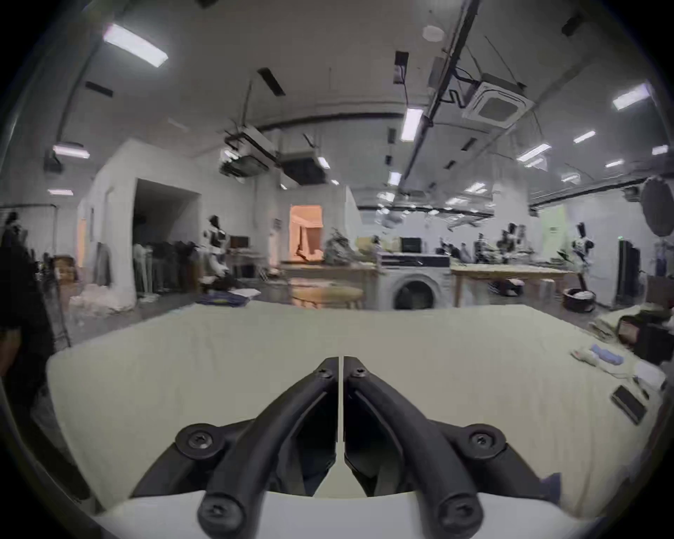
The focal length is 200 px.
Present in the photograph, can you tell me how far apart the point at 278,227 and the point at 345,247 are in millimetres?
5438

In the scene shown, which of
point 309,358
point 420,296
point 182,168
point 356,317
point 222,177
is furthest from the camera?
point 222,177

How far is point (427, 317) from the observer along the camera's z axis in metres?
0.89

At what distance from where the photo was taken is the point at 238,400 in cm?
33.5

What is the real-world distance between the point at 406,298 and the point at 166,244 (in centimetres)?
501.9

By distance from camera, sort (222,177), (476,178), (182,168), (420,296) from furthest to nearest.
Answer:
(476,178)
(222,177)
(182,168)
(420,296)

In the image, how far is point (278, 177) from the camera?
6315mm

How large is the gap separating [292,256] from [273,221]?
1.42 metres

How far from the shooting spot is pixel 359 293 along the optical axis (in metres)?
1.94

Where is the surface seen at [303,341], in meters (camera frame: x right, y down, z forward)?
(-0.118, 0.248, 0.660)

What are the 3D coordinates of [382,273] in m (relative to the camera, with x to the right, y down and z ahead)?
(0.348, 0.030, 1.530)

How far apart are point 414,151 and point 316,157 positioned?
9.224 ft

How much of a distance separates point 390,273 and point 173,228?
19.254 ft

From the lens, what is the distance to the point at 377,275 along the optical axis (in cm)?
157.1

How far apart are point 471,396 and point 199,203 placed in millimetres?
5703

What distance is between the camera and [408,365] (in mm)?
504

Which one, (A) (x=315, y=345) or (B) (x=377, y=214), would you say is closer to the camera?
(A) (x=315, y=345)

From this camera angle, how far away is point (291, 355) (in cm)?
55.5

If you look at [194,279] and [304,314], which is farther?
[194,279]

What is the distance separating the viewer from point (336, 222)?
6528mm

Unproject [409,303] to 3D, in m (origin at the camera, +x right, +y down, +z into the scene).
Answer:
(0.594, 0.271, 1.557)

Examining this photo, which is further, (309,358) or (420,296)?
(420,296)

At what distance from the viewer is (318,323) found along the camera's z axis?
85.6 centimetres
